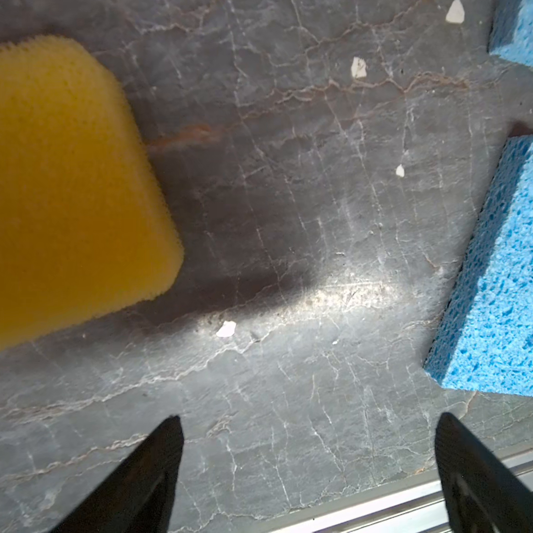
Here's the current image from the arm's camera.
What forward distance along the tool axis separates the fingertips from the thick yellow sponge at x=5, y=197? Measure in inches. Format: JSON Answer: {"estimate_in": 0.8}
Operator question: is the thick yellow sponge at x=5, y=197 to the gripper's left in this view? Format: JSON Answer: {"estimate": true}
